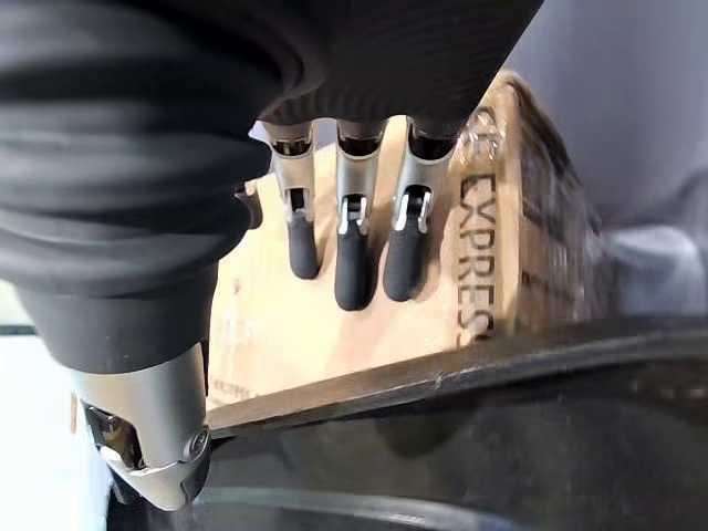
depth of the spot at pixel (211,270)
=> 67 millimetres
From where this photo was taken, how far away is the spot at pixel (481,322)?
=> 133 millimetres
Less than 30 millimetres between the lens and the spot at pixel (136,329)? Write 1 for yes and 0 for no.
=> 0
